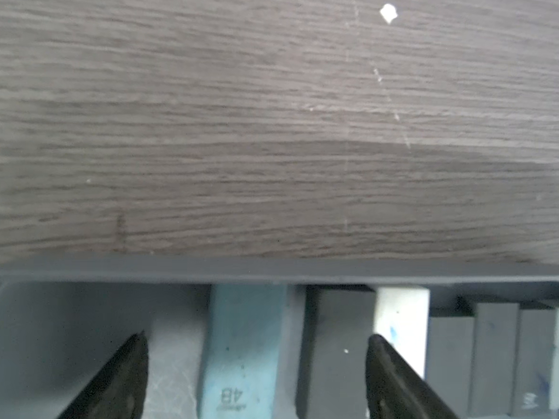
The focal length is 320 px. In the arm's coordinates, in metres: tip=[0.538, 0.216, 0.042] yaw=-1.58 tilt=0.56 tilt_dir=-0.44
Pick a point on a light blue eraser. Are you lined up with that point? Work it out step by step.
Light blue eraser: at (242, 354)
Going straight down, the gripper lands at: (254, 326)
Gap right in the picture ~ -0.004 m
Gap up in the picture ~ -0.008 m
Picture right, in the arm's axes = (cos(yaw), sin(yaw)) = (cos(-1.58), sin(-1.58)) = (-0.009, -1.000)
Picture up, in the arm's axes = (-sin(yaw), cos(yaw)) = (1.000, -0.009)
Move = gap right * picture right + gap up * picture up = -0.004 * (-0.009, -1.000) + (-0.008) * (1.000, -0.009) = (-0.008, 0.004) m
New position = tip + move = (0.538, 0.216) + (-0.008, 0.004) = (0.530, 0.220) m
Length of the move = sqrt((-0.008)**2 + 0.004**2) = 0.009 m
Lined up (within 0.02 m)? 0.009 < 0.02, so yes
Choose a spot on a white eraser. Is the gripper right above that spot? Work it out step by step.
White eraser: at (403, 319)
Going straight down, the gripper lands at: (254, 326)
Gap right in the picture ~ 0.058 m
Gap up in the picture ~ -0.002 m
Picture right, in the arm's axes = (cos(yaw), sin(yaw)) = (cos(-1.58), sin(-1.58)) = (-0.009, -1.000)
Picture up, in the arm's axes = (-sin(yaw), cos(yaw)) = (1.000, -0.009)
Move = gap right * picture right + gap up * picture up = 0.058 * (-0.009, -1.000) + (-0.002) * (1.000, -0.009) = (-0.003, -0.058) m
New position = tip + move = (0.538, 0.216) + (-0.003, -0.058) = (0.535, 0.158) m
Length of the move = sqrt((-0.003)**2 + (-0.058)**2) = 0.058 m
Lined up (within 0.02 m)? 0.058 >= 0.02, so no
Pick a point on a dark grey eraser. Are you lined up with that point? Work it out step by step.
Dark grey eraser: at (334, 359)
Going straight down, the gripper lands at: (254, 326)
Gap right in the picture ~ 0.031 m
Gap up in the picture ~ -0.014 m
Picture right, in the arm's axes = (cos(yaw), sin(yaw)) = (cos(-1.58), sin(-1.58)) = (-0.009, -1.000)
Picture up, in the arm's axes = (-sin(yaw), cos(yaw)) = (1.000, -0.009)
Move = gap right * picture right + gap up * picture up = 0.031 * (-0.009, -1.000) + (-0.014) * (1.000, -0.009) = (-0.014, -0.031) m
New position = tip + move = (0.538, 0.216) + (-0.014, -0.031) = (0.524, 0.185) m
Length of the move = sqrt((-0.014)**2 + (-0.031)**2) = 0.034 m
Lined up (within 0.02 m)? 0.034 >= 0.02, so no
